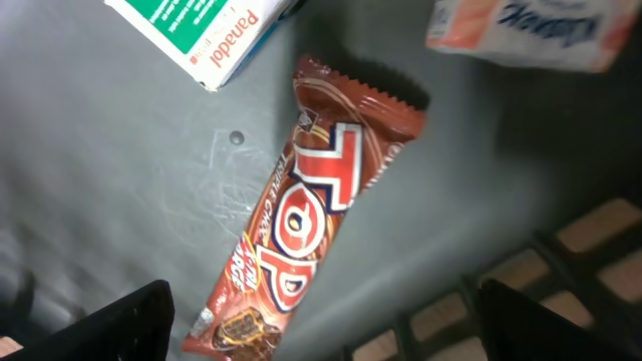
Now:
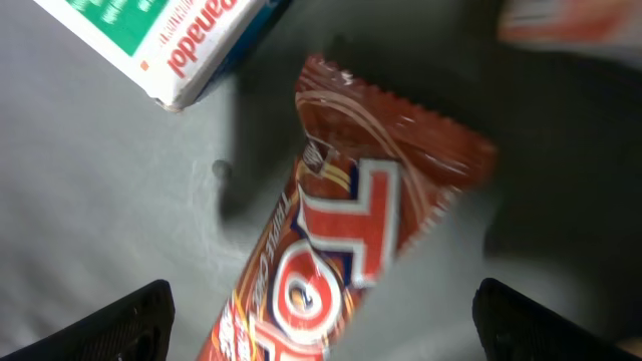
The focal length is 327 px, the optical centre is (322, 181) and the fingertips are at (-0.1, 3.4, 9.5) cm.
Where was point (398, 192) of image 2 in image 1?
[362, 144]
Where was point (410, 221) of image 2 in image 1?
[370, 163]
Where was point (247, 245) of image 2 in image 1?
[254, 198]
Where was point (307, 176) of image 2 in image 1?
[301, 134]
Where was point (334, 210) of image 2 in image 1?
[319, 155]
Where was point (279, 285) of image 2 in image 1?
[280, 216]
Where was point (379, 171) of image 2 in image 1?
[349, 130]
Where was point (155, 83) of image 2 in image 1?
[201, 72]
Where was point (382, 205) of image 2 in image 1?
[351, 152]
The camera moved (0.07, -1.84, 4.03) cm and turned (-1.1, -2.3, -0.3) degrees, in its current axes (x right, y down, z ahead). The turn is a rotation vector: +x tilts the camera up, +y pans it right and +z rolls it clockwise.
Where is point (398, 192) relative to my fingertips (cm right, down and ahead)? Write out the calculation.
Match in image 1: (362, 144)
Lens distortion: small
Corrected for the turn = (362, 144) rotated by (1.1, 2.3, 0.3) degrees = (376, 138)
Shift in y = 138 − 192 = -54 px
Pixels from centre = 138 − 181 = -43 px
Depth = (focal length × move down − pixels from centre × move ahead) / shift = (327 × (-1.84) − (-43) × 4.03) / (-54) = (-601.68 − (-173.29)) / (-54) = -428.39 / (-54) = 7.9 cm
Right of the camera = (x − centre x) × depth / focal length = (398 − 322) × 7.9 / 327 = 1.8 cm
Down from the camera = (y − centre y) × depth / focal length = (192 − 181) × 7.9 / 327 = 0.3 cm
Offset = (right, down, depth) − fingertips = (1.8, 0.3, 7.9) − (-0.1, 3.4, 9.5) = (1.9, -3.1, -1.6) cm
Between the fingers? no
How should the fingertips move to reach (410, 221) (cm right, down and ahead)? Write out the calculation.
Match in image 1: (370, 163)
Lens distortion: small
Corrected for the turn = (370, 163) rotated by (1.1, 2.3, 0.3) degrees = (384, 157)
Shift in y = 157 − 221 = -64 px
Pixels from centre = 157 − 181 = -24 px
Depth = (focal length × move down − pixels from centre × move ahead) / shift = (327 × (-1.84) − (-24) × 4.03) / (-64) = (-601.68 − (-96.72)) / (-64) = -504.96 / (-64) = 7.9 cm
Right of the camera = (x − centre x) × depth / focal length = (410 − 322) × 7.9 / 327 = 2.1 cm
Down from the camera = (y − centre y) × depth / focal length = (221 − 181) × 7.9 / 327 = 1.0 cm
Offset = (right, down, depth) − fingertips = (2.1, 1.0, 7.9) − (-0.1, 3.4, 9.5) = (2.2, -2.4, -1.6) cm
Between the fingers? no
